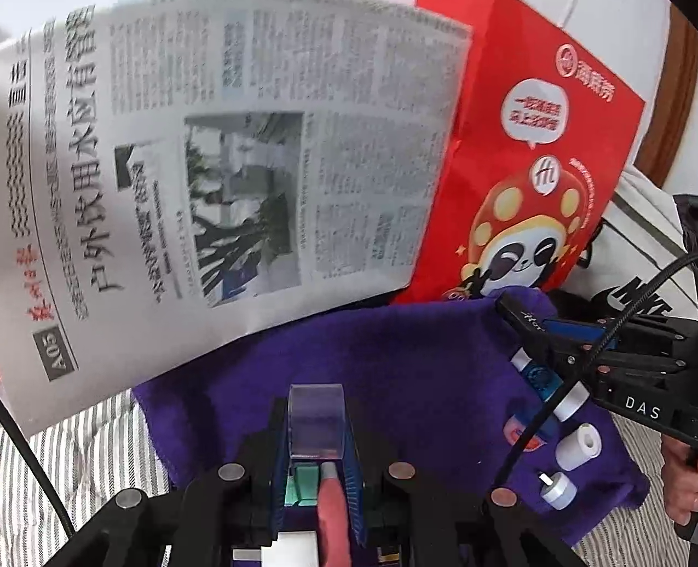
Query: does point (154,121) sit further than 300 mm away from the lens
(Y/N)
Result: N
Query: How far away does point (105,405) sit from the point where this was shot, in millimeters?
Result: 181 mm
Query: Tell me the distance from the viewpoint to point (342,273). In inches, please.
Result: 8.6 in
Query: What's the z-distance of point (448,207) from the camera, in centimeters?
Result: 22.3 cm
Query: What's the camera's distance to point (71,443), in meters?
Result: 0.152 m
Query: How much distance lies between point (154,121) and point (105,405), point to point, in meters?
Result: 0.193 m
